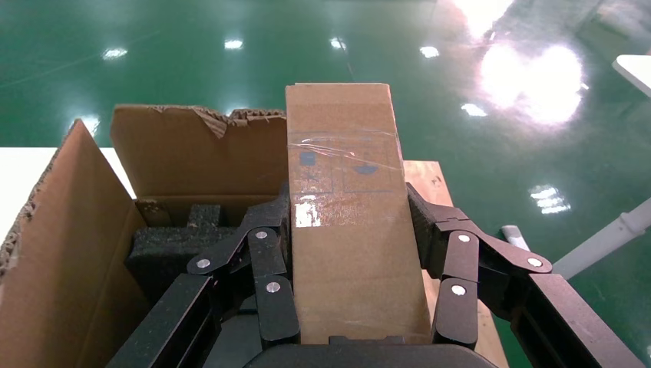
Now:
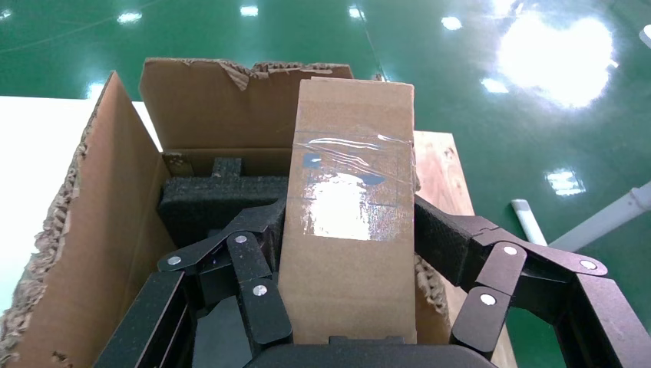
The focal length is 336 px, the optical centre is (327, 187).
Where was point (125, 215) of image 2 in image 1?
[88, 279]
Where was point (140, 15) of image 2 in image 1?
[124, 52]
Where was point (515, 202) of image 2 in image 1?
[505, 228]
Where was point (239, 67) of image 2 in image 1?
[216, 114]
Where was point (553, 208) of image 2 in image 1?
[543, 233]
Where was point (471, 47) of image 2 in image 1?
[451, 75]
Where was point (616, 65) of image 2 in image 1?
[587, 88]
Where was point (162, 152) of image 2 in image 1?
[135, 199]
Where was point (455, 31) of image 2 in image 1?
[433, 60]
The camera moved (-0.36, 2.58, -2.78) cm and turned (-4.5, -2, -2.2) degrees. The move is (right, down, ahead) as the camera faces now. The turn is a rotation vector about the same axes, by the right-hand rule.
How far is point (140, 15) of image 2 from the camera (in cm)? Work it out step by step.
Match in image 1: (124, 52)
Lens distortion: small
Without the rotation = (124, 52) rotated by (4.5, 2, 2.2) degrees = (139, 16)
Disparity in x = 139 − 140 = -1 px, too small to triangulate
Depth by eye ≈ 173.9 cm
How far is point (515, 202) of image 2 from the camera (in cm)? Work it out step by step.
Match in image 1: (505, 228)
Lens distortion: small
Without the rotation = (505, 228) rotated by (4.5, 2, 2.2) degrees = (518, 209)
Disparity in y = 209 − 202 = 7 px, too small to triangulate
Depth by eye ≈ 143.9 cm
